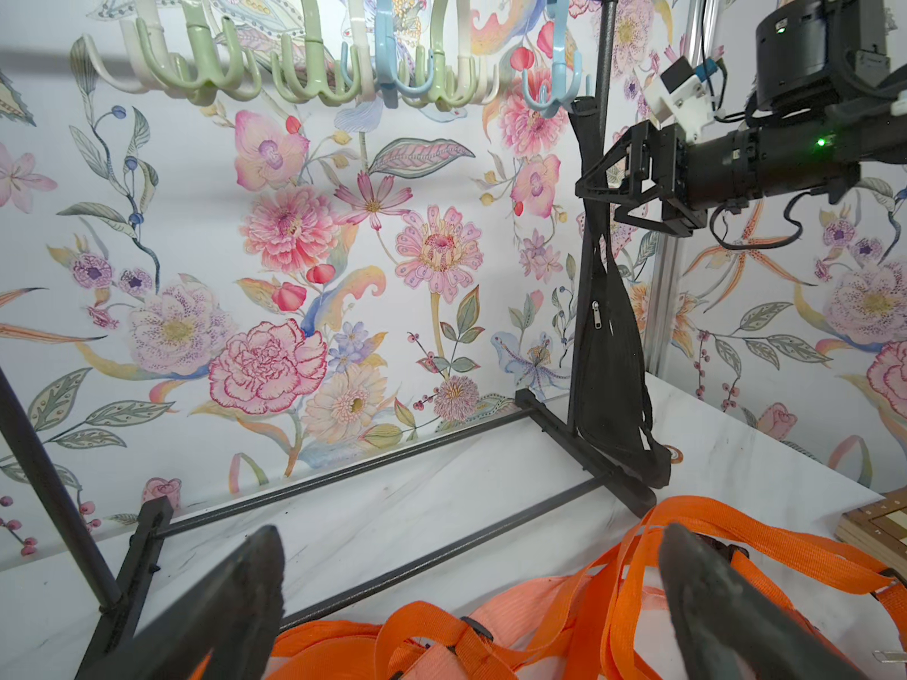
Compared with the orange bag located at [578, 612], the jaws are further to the left in the image.
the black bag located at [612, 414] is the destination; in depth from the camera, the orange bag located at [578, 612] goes farther
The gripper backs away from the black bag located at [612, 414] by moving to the left.
